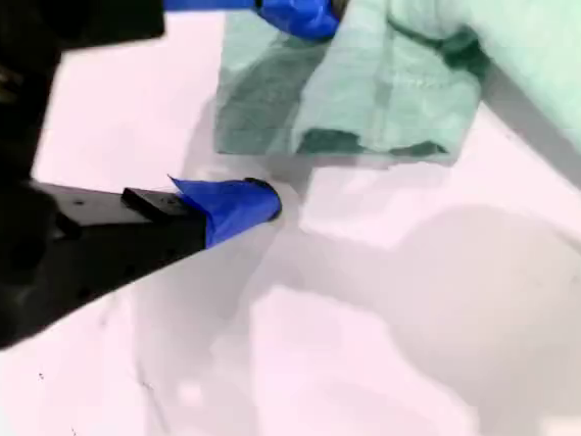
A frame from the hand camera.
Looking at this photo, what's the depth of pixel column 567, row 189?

about 0.074 metres

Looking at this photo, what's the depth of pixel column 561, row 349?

about 0.078 metres

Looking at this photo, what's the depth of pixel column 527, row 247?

about 0.079 metres

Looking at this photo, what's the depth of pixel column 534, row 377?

about 0.081 metres

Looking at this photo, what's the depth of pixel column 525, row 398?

about 0.082 metres

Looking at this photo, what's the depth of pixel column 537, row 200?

about 0.077 metres

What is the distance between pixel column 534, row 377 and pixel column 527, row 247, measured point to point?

about 0.027 metres

